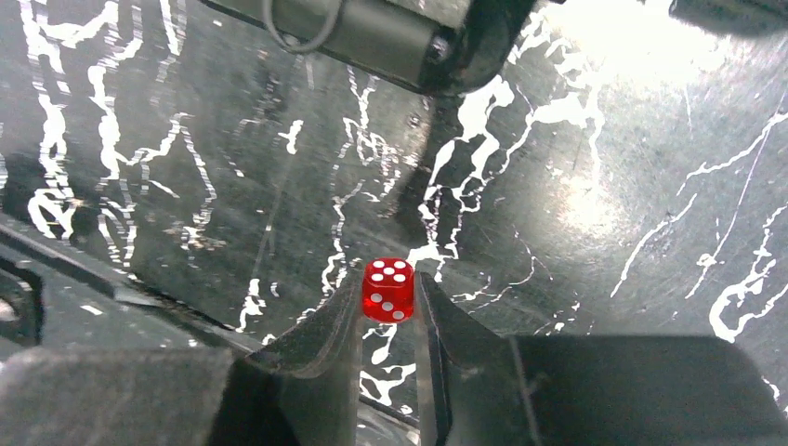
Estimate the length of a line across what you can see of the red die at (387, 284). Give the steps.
True size: about 2.3 cm
Opposite edges: (387, 257), (387, 322)
Size in pixels = 322 - 257 = 65 px
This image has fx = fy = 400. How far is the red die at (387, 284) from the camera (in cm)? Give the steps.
Distance from the camera = focal length * true size / size in pixels = 400 * 2.3 / 65 = 14.2 cm
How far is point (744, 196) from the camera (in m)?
0.151
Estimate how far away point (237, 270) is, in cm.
22.4
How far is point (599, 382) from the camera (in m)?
0.031
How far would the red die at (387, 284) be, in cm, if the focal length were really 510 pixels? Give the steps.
Distance from the camera = focal length * true size / size in pixels = 510 * 2.3 / 65 = 18.0 cm
